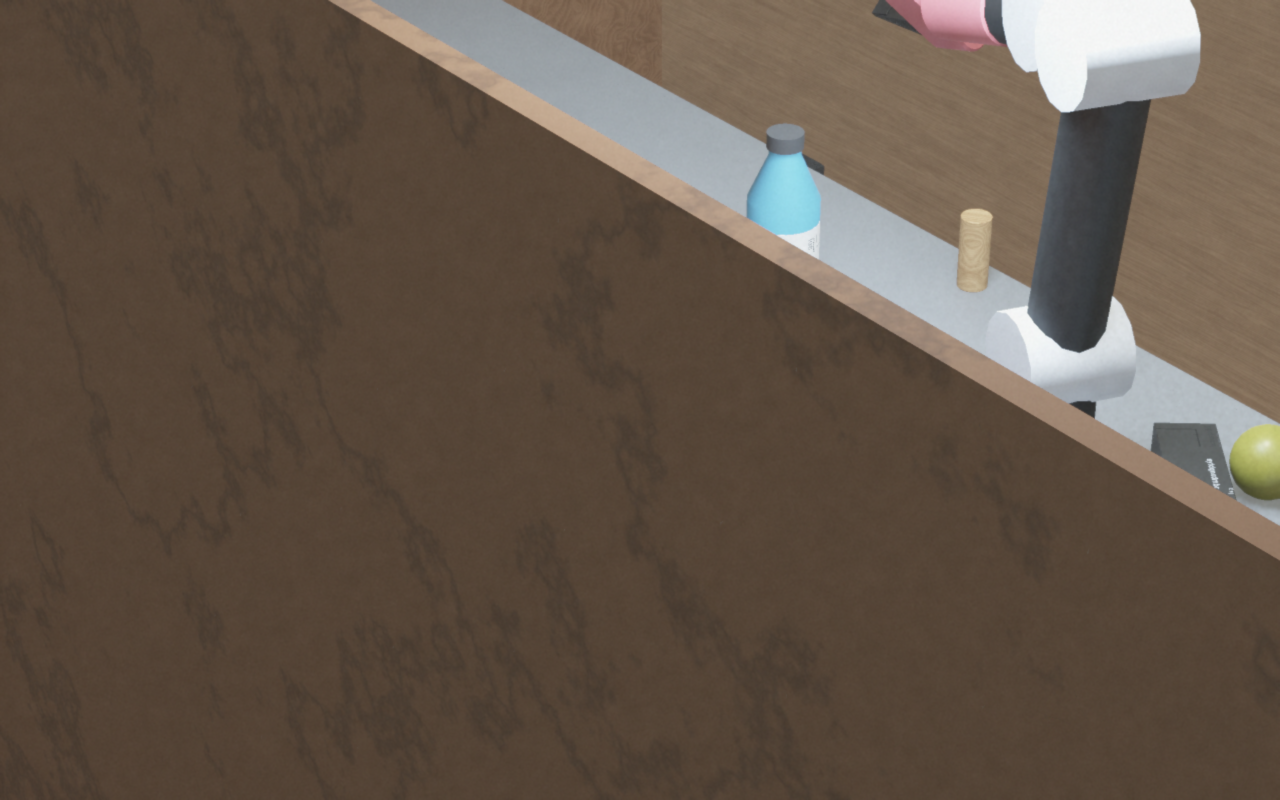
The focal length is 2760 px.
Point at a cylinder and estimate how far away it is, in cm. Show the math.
Position in the image: (974, 250)
Opposite edges: (971, 292), (976, 209)
Apparent size = √((976 − 971)² + (292 − 209)²) = 83 px
Physical size ≈ 7.2 cm
Distance = focal length × physical size ÷ apparent size = 2760 × 7.2 ÷ 83 = 239.4 cm
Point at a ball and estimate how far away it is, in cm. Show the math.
Position in the image: (1257, 462)
Opposite edges: (1254, 427), (1254, 497)
Apparent size = 497 − 427 = 70 px
Physical size ≈ 5.2 cm
Distance = focal length × physical size ÷ apparent size = 2760 × 5.2 ÷ 70 = 205.0 cm
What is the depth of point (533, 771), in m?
1.786
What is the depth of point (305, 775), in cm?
209.9
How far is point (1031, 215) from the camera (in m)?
4.435
